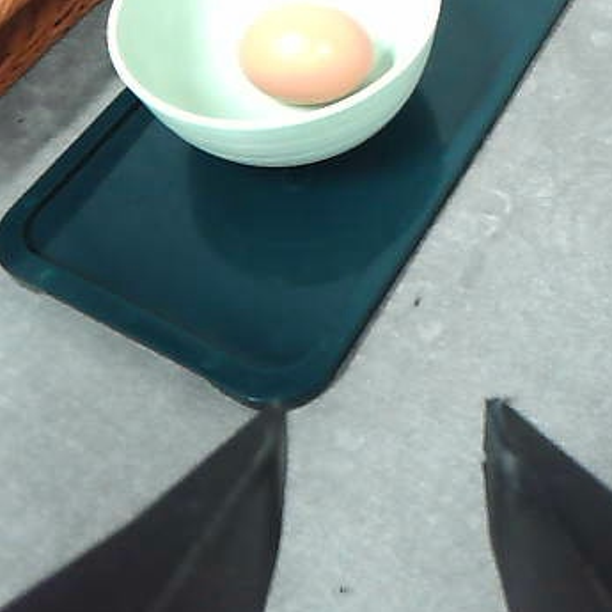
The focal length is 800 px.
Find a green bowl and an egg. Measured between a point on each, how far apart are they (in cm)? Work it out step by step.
Green bowl: pixel (199, 78), depth ≈ 35.6 cm
Egg: pixel (307, 54), depth ≈ 33.2 cm
Offset across the image ≈ 5.1 cm
Depth offset = 35.6 − 33.2 = 2.4 cm
Straight-line distance = √(offset across the image² + depth offset²) = √(5.1² + 2.4²) = 5.6 cm
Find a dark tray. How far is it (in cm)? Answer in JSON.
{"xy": [279, 274], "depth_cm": 31.9}
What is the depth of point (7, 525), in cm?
27.8
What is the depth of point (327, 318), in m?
0.306
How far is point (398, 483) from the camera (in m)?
0.275
